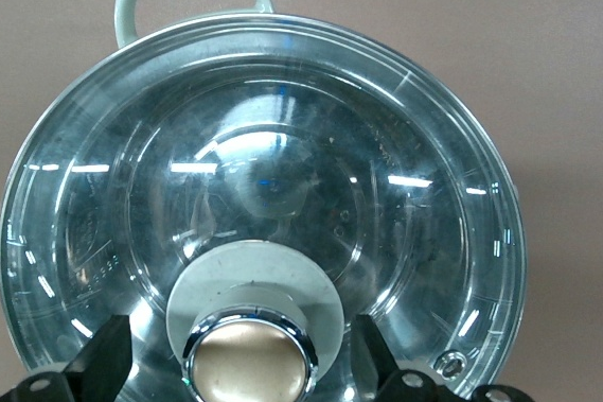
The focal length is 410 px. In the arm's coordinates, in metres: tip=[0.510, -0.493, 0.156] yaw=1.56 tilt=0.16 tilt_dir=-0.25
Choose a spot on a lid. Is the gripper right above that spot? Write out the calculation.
Lid: pixel (277, 130)
Going straight down, the gripper lands at: (241, 327)
Error right in the image ≈ 0.014 m
Error up in the image ≈ 0.069 m
Image right, in the arm's axes = (cos(yaw), sin(yaw)) = (cos(1.56), sin(1.56)) = (0.011, 1.000)
Image up, in the arm's axes = (-sin(yaw), cos(yaw)) = (-1.000, 0.011)
Move = error right × image right + error up × image up = 0.014 × (0.011, 1.000) + 0.069 × (-1.000, 0.011) = (-0.069, 0.015) m
New position = tip + move = (0.510, -0.493) + (-0.069, 0.015) = (0.441, -0.478) m
Length of the move = √((-0.069)² + 0.015²) = 0.071 m
Lined up (within 0.02 m)? 0.071 ≥ 0.02, so no
